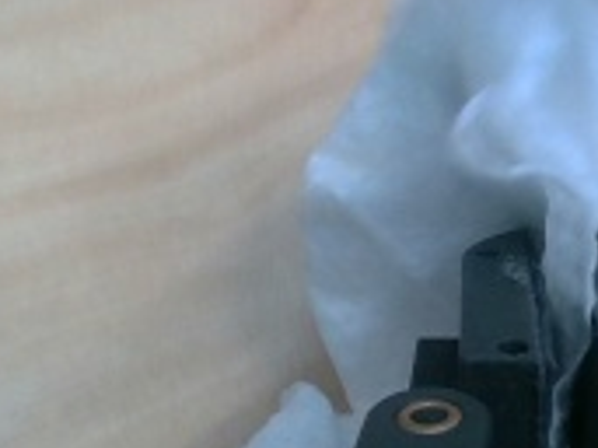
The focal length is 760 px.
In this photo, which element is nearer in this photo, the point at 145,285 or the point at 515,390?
the point at 515,390

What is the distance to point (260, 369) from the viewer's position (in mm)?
133

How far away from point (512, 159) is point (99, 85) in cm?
10.9

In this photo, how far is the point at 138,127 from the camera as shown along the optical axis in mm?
161

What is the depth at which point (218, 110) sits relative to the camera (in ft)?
0.542

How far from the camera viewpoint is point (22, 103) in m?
0.162

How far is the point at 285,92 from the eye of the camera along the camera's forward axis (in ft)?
0.557

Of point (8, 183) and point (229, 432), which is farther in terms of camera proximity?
point (8, 183)

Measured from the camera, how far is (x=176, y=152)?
6.24 inches

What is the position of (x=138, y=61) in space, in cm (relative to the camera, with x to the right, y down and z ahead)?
(-3.2, -3.3, 17.1)

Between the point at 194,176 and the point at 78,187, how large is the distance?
2.0cm

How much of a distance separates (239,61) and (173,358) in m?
0.071

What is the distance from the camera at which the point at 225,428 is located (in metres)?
0.127

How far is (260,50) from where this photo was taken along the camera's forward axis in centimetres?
17.6

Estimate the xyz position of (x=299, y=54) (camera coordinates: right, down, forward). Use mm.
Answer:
(1, -38, 176)

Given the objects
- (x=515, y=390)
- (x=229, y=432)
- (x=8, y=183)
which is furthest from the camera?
(x=8, y=183)

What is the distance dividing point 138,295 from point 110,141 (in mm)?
35
